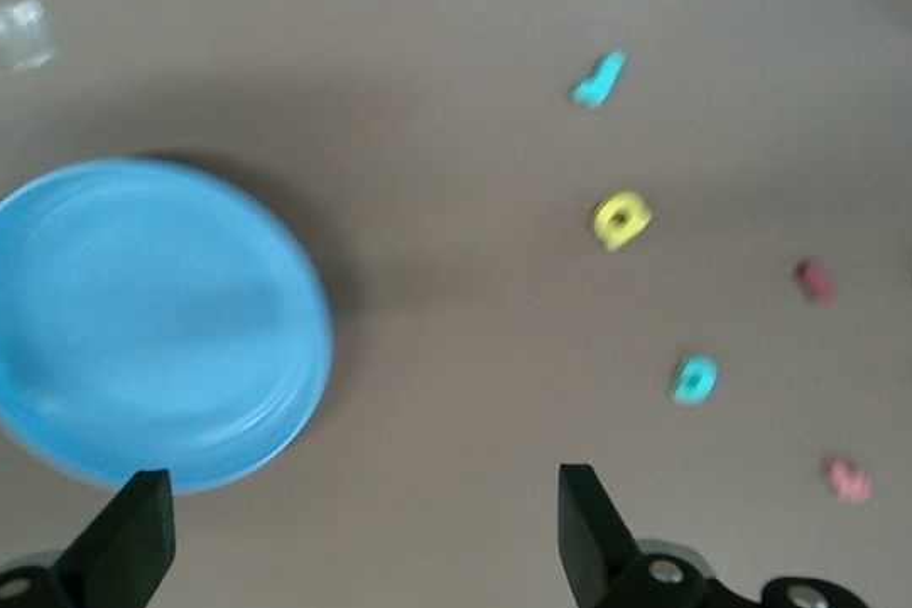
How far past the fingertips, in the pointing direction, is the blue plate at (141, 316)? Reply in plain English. For the fingertips to be even with the blue plate, the arm must advance 21 cm.
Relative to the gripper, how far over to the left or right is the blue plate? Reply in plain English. The left-right offset of the blue plate with respect to the end effector is 14 cm left.
